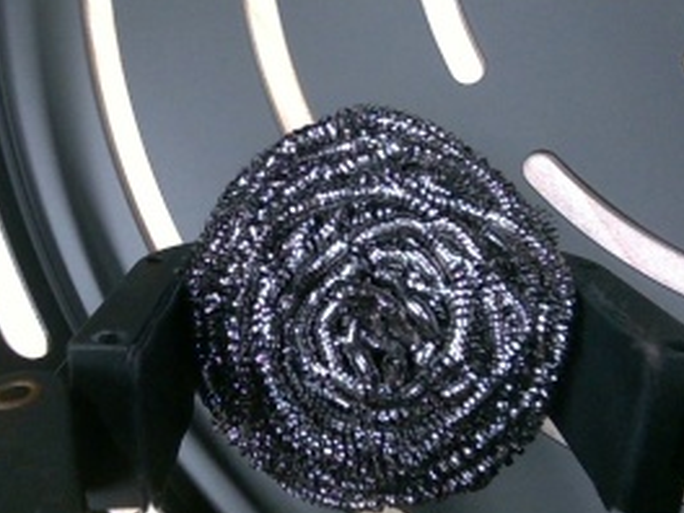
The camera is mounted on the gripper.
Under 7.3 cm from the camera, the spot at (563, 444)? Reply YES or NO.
NO

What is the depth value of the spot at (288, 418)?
6.6 cm

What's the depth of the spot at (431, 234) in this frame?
6.5 cm

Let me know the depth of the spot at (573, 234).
12.7 cm

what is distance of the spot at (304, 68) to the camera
13.2 cm

